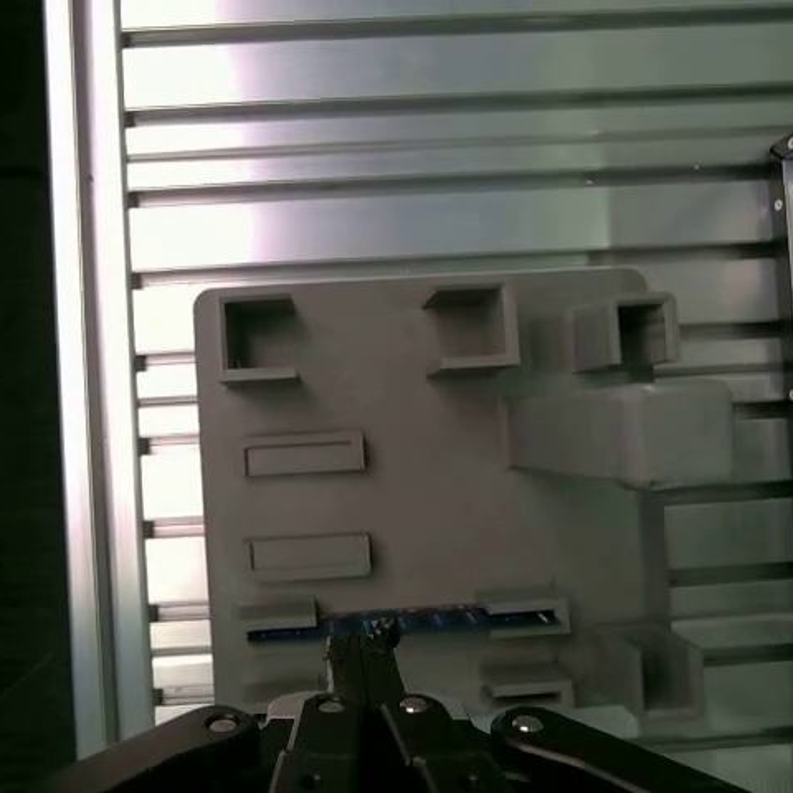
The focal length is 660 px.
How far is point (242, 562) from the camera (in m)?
0.29
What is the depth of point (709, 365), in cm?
31.8
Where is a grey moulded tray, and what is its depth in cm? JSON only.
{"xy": [436, 453], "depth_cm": 30.6}
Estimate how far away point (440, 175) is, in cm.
31.7
